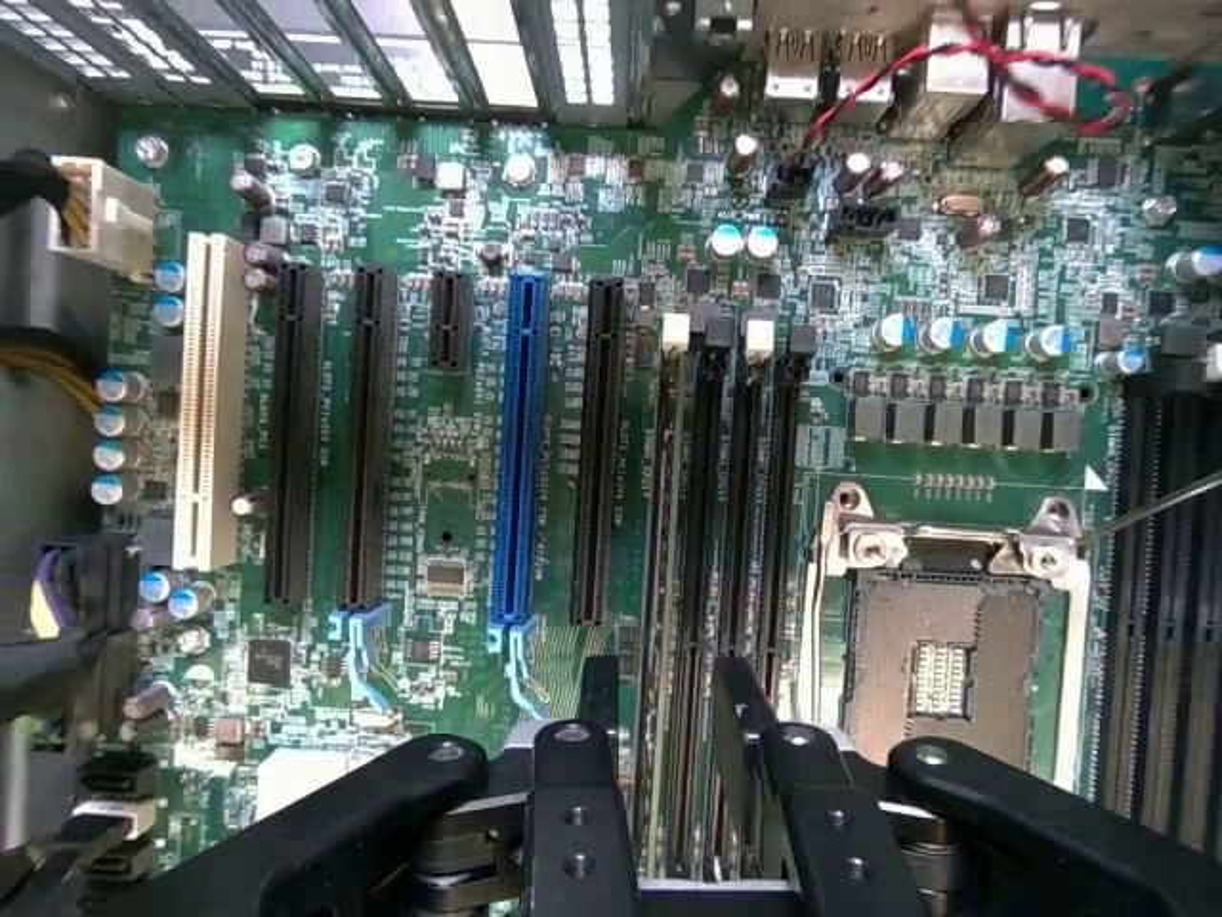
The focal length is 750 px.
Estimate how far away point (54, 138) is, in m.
0.19
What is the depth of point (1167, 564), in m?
0.20
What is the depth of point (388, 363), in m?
0.20
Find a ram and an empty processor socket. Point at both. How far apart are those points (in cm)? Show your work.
Ram: pixel (663, 574), depth ~ 20.1 cm
Empty processor socket: pixel (946, 650), depth ~ 20.0 cm
Difference across the image ~ 7.9 cm
Depth difference = 20.1 - 20.0 = 0.1 cm
Straight-line distance = sqrt(difference across the image**2 + depth difference**2) = sqrt(7.9**2 + 0.1**2) = 7.9 cm
